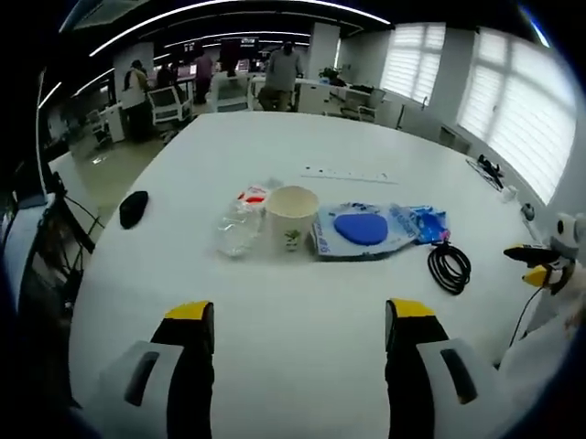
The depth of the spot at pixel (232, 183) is 16 inches.
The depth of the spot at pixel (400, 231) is 13 inches.
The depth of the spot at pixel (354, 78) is 176 inches.
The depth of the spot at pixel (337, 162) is 21 inches.
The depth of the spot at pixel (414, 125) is 53 inches.
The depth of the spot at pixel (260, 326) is 8 inches.
